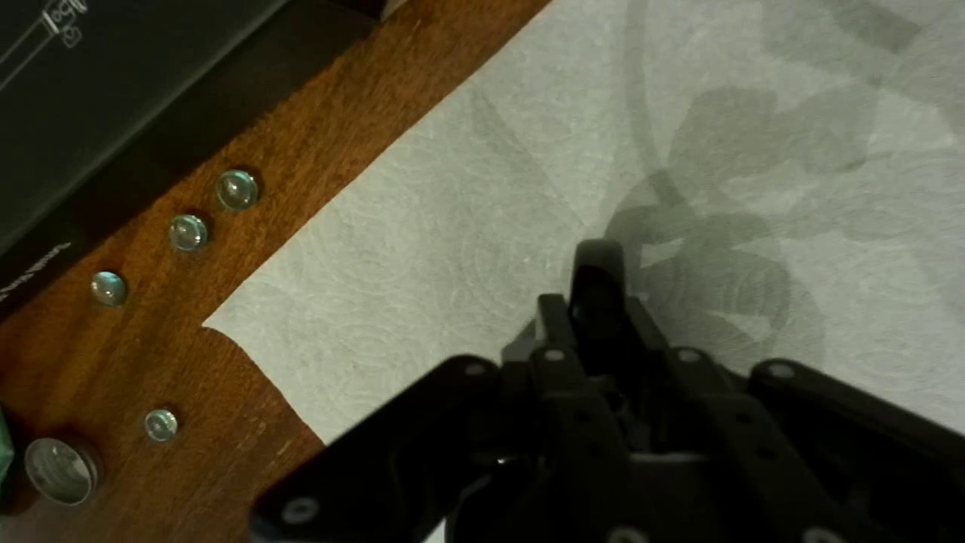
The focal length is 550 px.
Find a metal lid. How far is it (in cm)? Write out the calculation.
Position in the image: (61, 472)
Edges: (25, 454), (93, 489)
Span in the image = sqrt((93 - 25)**2 + (489 - 454)**2) = 76 px
True span ~ 4.3 cm
Distance = focal length * true span / span in the image = 550 * 4.3 / 76 = 31.1 cm
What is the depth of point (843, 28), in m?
0.20
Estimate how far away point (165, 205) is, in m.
0.26
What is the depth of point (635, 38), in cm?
20.8
